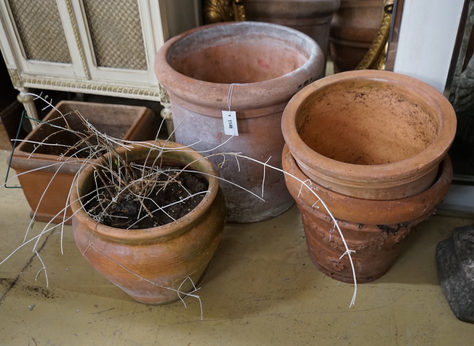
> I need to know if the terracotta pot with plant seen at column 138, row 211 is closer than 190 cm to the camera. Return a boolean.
True
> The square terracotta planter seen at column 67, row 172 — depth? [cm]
~161 cm.
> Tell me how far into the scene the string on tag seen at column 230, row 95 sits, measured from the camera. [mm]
~1466 mm.
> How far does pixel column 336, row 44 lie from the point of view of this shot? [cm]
~223 cm.
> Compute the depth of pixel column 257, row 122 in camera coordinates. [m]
~1.55 m.
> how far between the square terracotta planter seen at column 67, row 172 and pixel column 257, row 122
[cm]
~53 cm.
